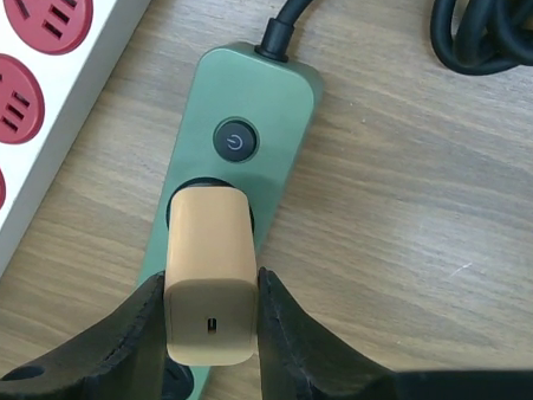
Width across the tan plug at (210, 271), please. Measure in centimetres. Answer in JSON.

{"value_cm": 2.5}

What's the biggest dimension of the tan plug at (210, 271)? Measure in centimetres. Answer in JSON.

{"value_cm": 5.7}

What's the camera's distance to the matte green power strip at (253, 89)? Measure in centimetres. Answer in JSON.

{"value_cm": 16.5}

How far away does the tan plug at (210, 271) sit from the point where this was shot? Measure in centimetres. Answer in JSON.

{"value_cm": 12.8}

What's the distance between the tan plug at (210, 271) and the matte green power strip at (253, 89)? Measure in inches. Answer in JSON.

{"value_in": 2.8}

